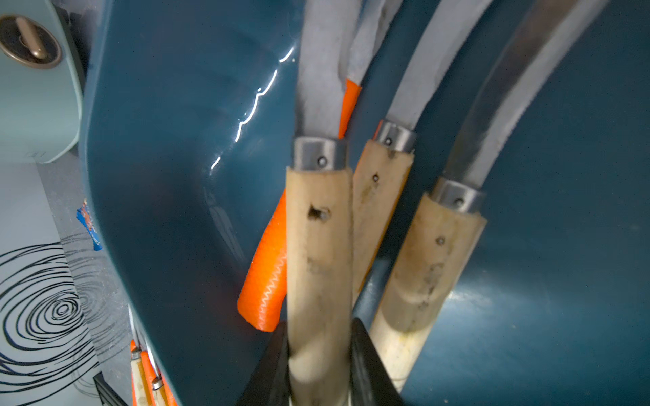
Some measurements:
Query: If the image were rotated 90 degrees clockwise, would the blade near [556, 21] be below or above the outermost wooden-handled sickle near [448, 224]?
Options: below | above
Result: below
Query: A scan reads the image's pixels row by row starting from the top. Which does it reach first, the outermost wooden-handled sickle near [448, 224] or the blade near [556, 21]?
Options: the outermost wooden-handled sickle | the blade
Result: the blade
Query: Measured horizontally, which is nearer the left border of the photo: the outermost wooden-handled sickle near [448, 224] or the blade near [556, 21]?
Options: the blade | the outermost wooden-handled sickle
Result: the outermost wooden-handled sickle
